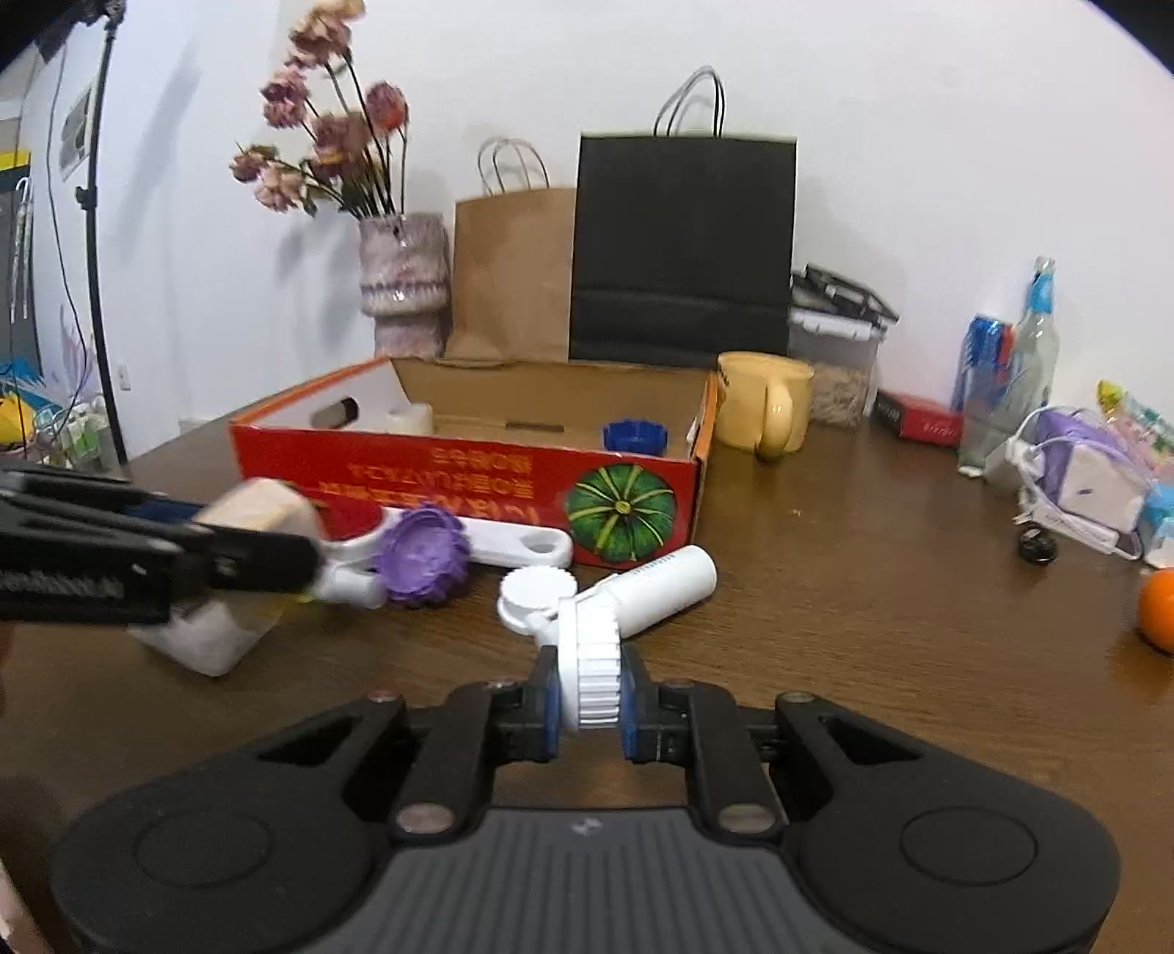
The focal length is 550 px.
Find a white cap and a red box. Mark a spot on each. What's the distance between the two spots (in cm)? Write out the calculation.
White cap: pixel (532, 588), depth ≈ 26.7 cm
Red box: pixel (515, 452), depth ≈ 28.8 cm
Offset in the image plane ≈ 7.1 cm
Depth offset = 28.8 − 26.7 = 2.1 cm
Distance = √(offset in the image plane² + depth offset²) = √(7.1² + 2.1²) = 7.4 cm
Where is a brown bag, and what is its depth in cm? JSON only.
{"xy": [515, 240], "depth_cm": 65.1}
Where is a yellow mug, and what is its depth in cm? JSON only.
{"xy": [764, 412], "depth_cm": 46.4}
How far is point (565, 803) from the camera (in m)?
0.18
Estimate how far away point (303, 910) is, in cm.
3.7
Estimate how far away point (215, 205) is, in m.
0.84
